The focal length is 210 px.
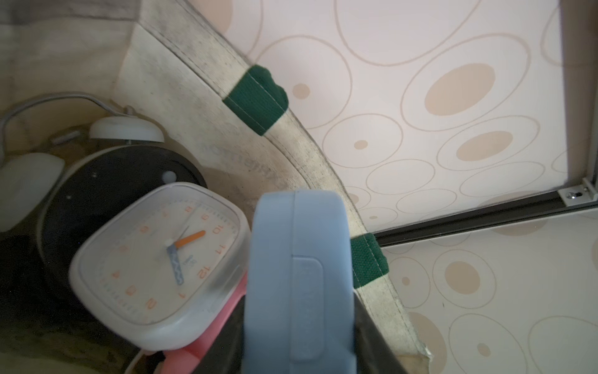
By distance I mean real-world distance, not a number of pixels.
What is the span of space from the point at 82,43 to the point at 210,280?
0.134m

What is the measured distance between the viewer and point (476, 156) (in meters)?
0.291

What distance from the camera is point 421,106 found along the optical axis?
22.7 centimetres

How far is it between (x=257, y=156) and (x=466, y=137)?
0.260m

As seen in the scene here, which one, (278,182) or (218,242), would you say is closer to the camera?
(218,242)

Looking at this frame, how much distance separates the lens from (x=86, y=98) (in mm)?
142

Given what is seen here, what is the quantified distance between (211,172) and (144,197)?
0.220 ft

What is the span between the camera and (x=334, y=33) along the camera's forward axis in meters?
0.171

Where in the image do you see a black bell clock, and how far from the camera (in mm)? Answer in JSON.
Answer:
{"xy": [106, 194], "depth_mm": 143}

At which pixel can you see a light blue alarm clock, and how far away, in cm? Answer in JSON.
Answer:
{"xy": [297, 275], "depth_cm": 7.6}

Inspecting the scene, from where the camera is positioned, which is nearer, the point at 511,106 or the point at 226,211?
the point at 226,211

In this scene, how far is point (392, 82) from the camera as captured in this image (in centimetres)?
20.6

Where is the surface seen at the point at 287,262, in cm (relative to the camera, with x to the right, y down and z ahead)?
(-0.4, 2.7, 7.7)

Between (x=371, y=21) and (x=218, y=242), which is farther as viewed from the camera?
(x=371, y=21)

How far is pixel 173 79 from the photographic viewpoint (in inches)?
5.66

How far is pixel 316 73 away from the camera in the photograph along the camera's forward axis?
0.659ft

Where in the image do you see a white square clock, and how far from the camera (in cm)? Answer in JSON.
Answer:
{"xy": [161, 256], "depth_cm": 13.4}

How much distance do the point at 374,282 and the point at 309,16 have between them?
215mm

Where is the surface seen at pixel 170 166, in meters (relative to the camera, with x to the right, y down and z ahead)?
(-0.109, -0.015, 0.178)

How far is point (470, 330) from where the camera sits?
38.8 centimetres
